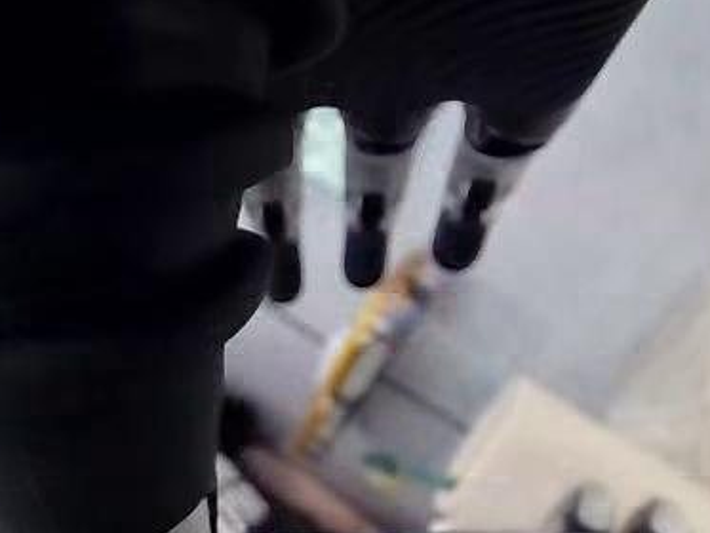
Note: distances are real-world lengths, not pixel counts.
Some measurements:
Q: Distance of the spot at pixel (452, 14) relative to the spot at pixel (82, 349)?
A: About 6.4 cm
Q: Report the point-to-point distance between the spot at pixel (238, 315) and the spot at pixel (77, 495).
A: About 3.0 cm
Q: Which is farther from the spot the photo was taken from, the spot at pixel (463, 202) or the spot at pixel (238, 315)?
A: The spot at pixel (463, 202)
